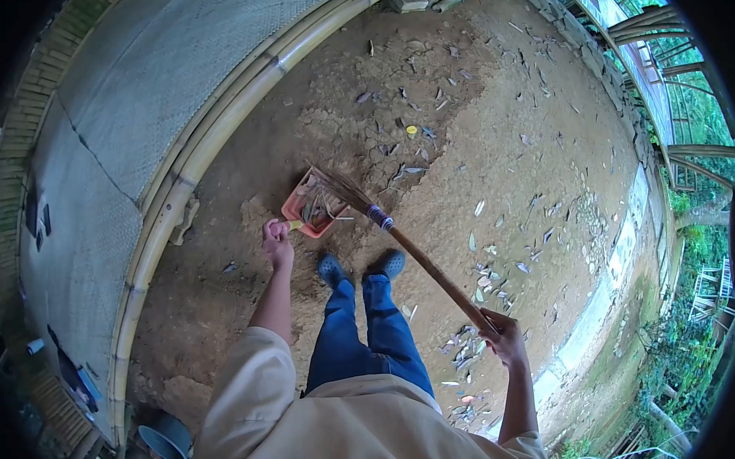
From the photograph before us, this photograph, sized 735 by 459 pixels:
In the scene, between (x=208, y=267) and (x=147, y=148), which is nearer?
(x=147, y=148)

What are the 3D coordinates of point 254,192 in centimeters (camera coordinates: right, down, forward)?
(-58.6, -19.8, 120.9)

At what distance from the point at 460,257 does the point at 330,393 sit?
3.742 ft

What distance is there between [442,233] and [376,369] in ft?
3.200

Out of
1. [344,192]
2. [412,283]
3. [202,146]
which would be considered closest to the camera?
[202,146]

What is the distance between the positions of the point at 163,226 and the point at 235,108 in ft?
1.399

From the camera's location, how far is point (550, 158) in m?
1.461

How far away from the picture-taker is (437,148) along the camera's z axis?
131.6 centimetres

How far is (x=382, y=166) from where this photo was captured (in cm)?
128.8

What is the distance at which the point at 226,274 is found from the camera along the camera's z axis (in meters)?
1.237

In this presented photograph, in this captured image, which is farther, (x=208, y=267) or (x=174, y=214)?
(x=208, y=267)

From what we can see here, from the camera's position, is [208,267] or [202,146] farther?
[208,267]

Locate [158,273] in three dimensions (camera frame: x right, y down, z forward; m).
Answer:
(-1.242, 0.241, 1.100)

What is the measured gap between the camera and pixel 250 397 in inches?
8.92

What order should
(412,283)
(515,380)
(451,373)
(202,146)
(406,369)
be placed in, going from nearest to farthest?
(515,380)
(406,369)
(202,146)
(412,283)
(451,373)

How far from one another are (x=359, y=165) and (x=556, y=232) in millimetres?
1514

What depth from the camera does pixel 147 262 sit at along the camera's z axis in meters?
0.593

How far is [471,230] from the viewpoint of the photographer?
136.5 cm

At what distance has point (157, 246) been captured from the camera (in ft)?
1.991

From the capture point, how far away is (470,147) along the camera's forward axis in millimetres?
1329

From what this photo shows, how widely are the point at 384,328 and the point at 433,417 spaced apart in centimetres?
49.8

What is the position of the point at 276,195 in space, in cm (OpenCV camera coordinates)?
(-46.2, -17.6, 122.7)

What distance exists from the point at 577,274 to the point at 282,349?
233.6 centimetres
